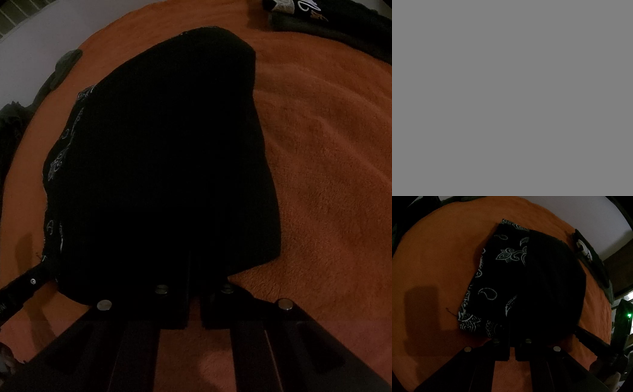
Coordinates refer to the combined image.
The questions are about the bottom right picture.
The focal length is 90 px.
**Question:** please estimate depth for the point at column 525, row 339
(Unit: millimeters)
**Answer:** That's 83mm.

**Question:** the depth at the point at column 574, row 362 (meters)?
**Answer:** It's roughly 0.046m from the lens.

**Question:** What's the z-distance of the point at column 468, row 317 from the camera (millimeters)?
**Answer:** The point at column 468, row 317 sits about 114mm away.

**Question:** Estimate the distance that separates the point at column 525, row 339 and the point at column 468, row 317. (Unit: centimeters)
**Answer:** About 8.0cm apart.

